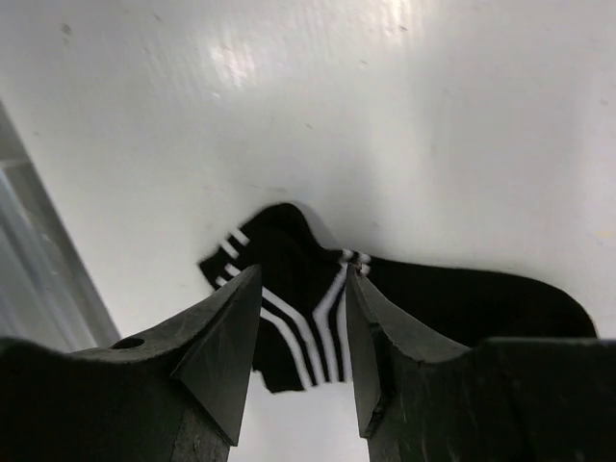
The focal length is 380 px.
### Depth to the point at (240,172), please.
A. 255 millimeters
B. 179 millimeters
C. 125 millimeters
B

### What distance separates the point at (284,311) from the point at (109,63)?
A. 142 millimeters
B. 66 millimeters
A

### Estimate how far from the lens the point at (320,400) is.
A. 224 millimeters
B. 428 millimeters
A

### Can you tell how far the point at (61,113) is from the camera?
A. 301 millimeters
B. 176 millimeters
B

